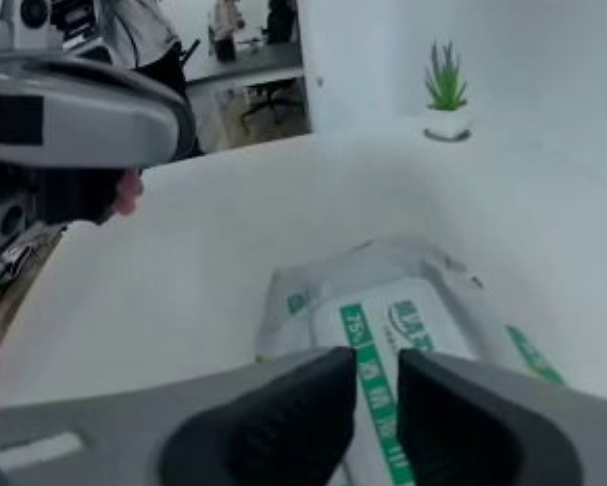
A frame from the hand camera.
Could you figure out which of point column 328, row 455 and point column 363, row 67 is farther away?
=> point column 363, row 67
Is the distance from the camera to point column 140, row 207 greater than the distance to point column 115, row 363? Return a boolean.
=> True
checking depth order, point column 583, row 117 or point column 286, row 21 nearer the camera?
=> point column 583, row 117
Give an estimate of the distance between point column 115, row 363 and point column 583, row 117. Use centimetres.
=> 49.3
